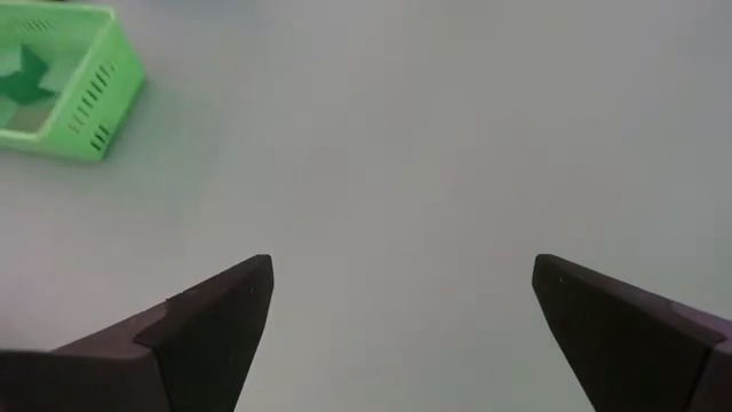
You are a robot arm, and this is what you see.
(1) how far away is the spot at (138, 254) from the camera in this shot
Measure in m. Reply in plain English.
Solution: Roughly 0.263 m.
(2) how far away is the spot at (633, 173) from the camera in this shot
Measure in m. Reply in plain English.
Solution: Roughly 0.252 m.
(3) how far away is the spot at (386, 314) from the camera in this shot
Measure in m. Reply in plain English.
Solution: Roughly 0.233 m.
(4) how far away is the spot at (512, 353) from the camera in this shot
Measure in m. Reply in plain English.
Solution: Roughly 0.218 m.
